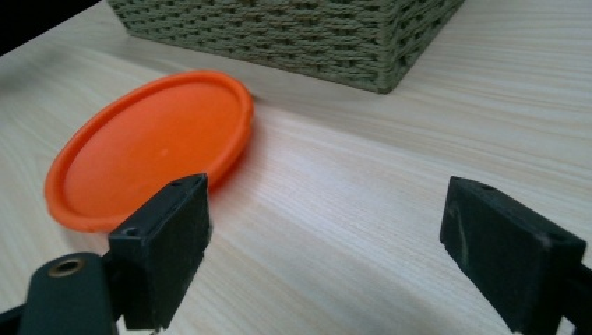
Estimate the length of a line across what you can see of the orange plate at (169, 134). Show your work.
True span ≈ 14.9 cm
Edge pixels: (45, 194), (251, 102)
Span in the image = √((251 − 45)² + (194 − 102)²) = 226 px
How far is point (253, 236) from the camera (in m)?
0.165
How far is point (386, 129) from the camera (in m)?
0.191
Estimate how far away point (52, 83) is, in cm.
37.2
